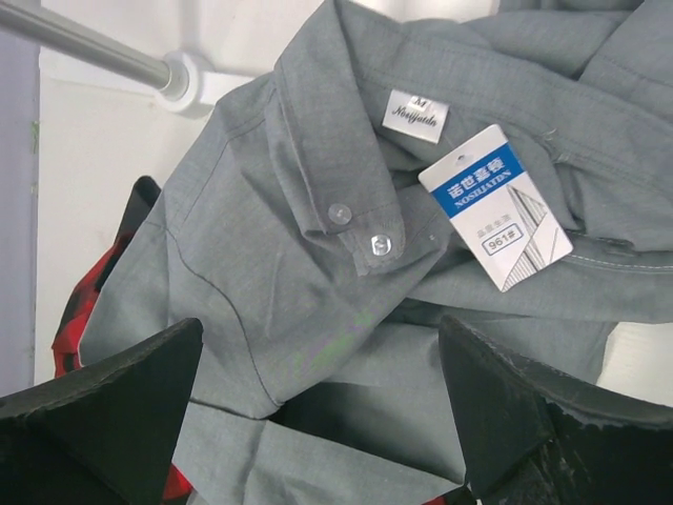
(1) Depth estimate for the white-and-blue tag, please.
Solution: About 23.8 cm.
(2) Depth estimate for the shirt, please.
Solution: About 24.7 cm.
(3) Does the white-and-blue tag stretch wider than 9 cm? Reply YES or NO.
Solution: NO
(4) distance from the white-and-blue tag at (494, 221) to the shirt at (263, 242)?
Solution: My estimate is 13.7 cm.
